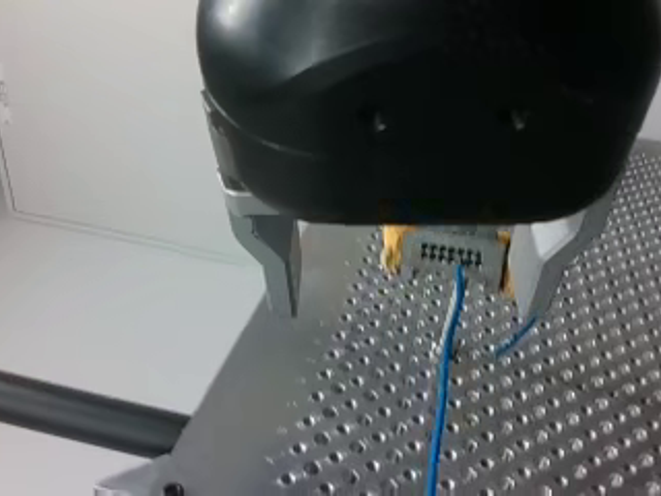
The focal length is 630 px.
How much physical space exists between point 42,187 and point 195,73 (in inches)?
22.40

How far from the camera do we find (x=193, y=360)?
137.3 centimetres

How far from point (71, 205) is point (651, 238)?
147.9 cm

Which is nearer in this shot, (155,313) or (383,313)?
(383,313)

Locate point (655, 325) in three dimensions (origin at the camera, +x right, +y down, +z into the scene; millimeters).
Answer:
(245, 58, 463)

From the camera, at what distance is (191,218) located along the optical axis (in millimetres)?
1617

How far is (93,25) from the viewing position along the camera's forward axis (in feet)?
4.634

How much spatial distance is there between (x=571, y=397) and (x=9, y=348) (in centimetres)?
128.1

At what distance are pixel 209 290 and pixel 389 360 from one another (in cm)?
122.2

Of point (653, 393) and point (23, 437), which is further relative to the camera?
point (23, 437)

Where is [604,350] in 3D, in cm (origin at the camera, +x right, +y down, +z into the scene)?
(19.2, 7.2, 43.1)

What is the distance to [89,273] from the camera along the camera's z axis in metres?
1.587

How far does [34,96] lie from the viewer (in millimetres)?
1540

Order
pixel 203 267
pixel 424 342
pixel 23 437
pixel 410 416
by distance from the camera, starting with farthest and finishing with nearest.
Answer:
pixel 203 267 → pixel 23 437 → pixel 424 342 → pixel 410 416

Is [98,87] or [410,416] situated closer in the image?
[410,416]

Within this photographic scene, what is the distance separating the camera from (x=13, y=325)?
1.414m

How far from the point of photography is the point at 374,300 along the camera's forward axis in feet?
1.492

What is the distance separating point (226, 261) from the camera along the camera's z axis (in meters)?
1.672

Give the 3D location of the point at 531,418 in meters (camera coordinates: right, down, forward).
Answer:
(0.121, 0.102, 0.369)

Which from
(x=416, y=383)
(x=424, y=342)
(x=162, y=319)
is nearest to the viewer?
(x=416, y=383)

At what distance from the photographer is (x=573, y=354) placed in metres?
0.425

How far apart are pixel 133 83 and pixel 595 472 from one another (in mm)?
1359

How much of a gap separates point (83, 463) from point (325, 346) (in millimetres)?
920
